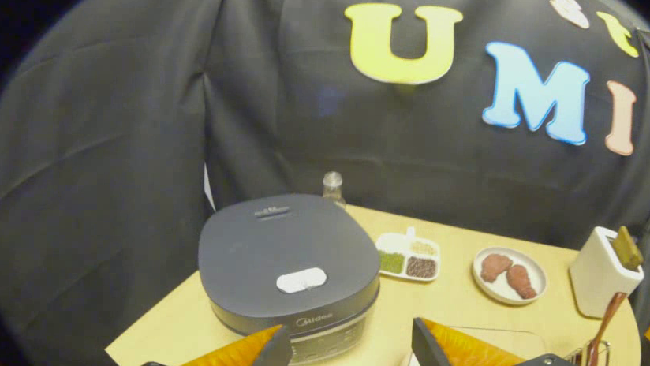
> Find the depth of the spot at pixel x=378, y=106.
The depth is 0.776 metres.
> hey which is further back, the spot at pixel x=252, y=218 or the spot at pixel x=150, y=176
The spot at pixel x=150, y=176 is further.
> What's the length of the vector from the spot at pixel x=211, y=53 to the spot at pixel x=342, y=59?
About 0.588 metres apart.
